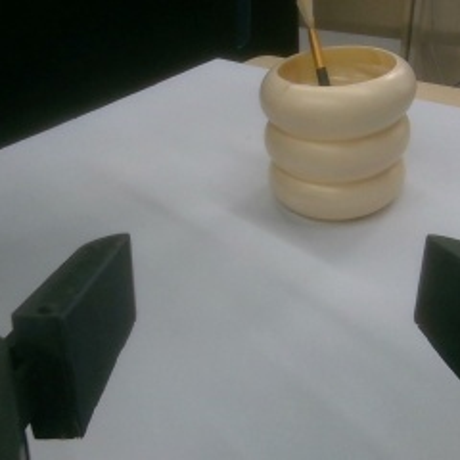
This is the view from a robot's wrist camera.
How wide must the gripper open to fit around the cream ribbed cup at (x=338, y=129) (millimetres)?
That'd be about 94 millimetres.

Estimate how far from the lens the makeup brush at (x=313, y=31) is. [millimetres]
The makeup brush at (x=313, y=31) sits about 297 millimetres away.

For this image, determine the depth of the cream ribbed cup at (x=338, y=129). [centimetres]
Roughly 25.2 centimetres.

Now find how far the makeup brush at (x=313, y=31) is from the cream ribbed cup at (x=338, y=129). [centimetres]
~9.3 centimetres

